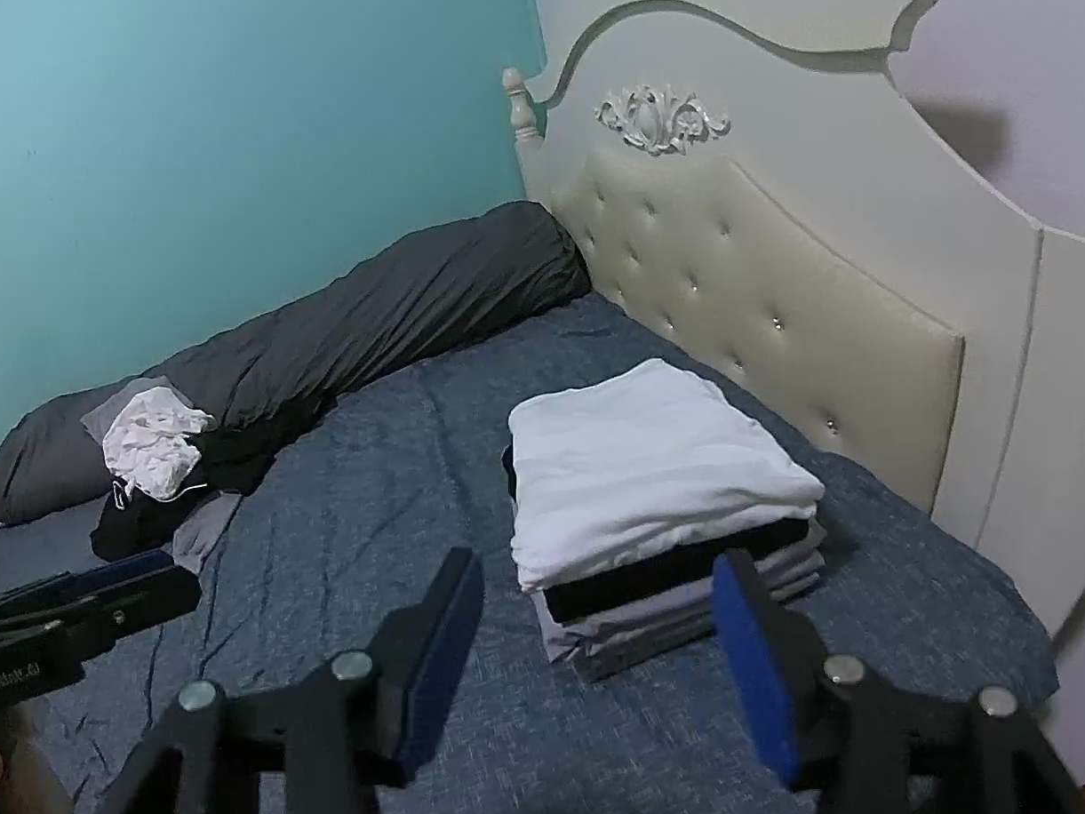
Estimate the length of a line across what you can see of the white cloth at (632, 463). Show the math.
Physical span ≈ 21.9 cm
Edges: (516, 494), (764, 430)
Apparent span = √((764 - 516)² + (494 - 430)²) = 256 px
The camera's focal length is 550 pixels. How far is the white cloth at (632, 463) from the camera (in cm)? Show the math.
Distance from the camera = focal length · physical span / apparent span = 550 · 21.9 / 256 = 47.1 cm
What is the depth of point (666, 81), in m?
0.61
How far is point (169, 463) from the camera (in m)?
0.78
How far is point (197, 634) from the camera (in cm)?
56.6
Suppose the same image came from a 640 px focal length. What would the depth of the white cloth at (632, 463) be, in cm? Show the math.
Distance from the camera = focal length · physical span / apparent span = 640 · 21.9 / 256 = 54.8 cm
